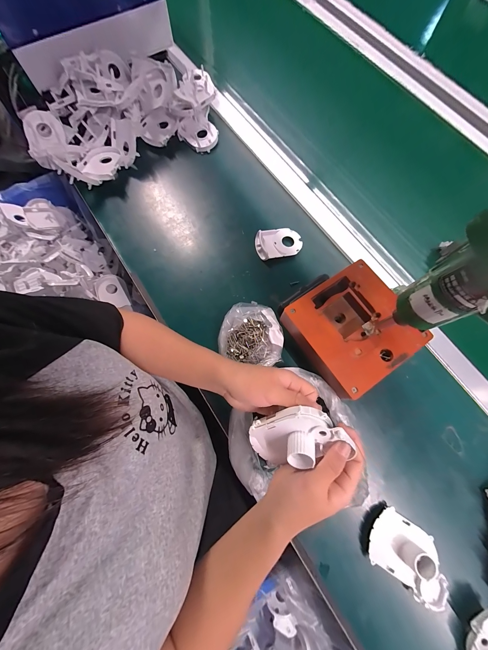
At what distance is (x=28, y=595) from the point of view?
0.149 metres

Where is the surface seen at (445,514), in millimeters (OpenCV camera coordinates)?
(277, 261, 331)

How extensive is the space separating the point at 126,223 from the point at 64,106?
26.1 cm

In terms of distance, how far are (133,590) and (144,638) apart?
1.37 inches

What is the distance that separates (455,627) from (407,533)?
0.112 metres

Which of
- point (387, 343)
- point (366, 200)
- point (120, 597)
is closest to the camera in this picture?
point (120, 597)

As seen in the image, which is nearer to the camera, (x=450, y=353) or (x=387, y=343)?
(x=387, y=343)

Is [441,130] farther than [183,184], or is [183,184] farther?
[441,130]

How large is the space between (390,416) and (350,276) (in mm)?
223

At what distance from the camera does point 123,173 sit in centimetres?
47.9

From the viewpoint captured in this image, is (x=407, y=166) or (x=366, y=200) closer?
(x=407, y=166)

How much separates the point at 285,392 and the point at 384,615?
320mm

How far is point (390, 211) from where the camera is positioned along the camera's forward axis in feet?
4.412

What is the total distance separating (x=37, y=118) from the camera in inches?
17.30

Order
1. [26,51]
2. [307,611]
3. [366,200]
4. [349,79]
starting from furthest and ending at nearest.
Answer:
[366,200] → [349,79] → [26,51] → [307,611]

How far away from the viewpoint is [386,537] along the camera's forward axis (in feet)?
1.026

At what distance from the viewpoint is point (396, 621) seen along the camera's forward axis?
11.84 inches

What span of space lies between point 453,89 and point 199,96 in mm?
670

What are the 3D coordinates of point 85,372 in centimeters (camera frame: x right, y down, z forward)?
(-14.8, 4.5, 22.5)

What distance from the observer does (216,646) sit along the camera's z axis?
0.789 feet

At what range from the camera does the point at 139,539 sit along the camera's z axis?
211mm

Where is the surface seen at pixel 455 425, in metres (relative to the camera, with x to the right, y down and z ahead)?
(0.319, 0.152, 0.364)

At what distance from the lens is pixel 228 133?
0.540m
